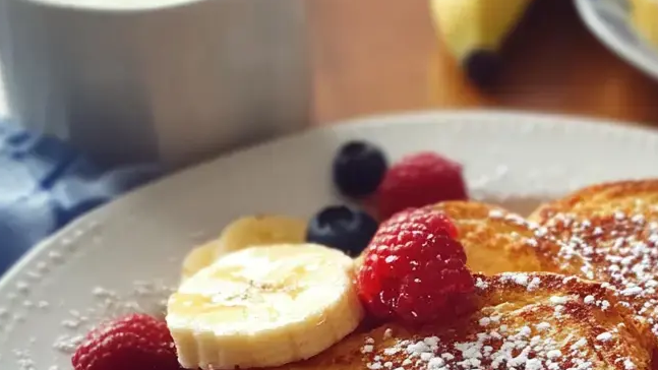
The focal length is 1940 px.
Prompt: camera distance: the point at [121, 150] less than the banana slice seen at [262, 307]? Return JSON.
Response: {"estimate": false}

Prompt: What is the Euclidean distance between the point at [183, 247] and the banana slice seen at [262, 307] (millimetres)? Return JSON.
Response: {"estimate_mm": 43}

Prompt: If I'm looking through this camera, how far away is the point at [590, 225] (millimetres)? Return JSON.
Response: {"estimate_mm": 360}

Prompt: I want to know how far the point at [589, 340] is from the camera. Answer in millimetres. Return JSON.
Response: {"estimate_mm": 323}

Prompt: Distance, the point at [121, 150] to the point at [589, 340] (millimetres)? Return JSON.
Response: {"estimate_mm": 122}

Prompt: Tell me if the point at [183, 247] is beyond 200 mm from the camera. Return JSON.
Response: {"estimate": true}

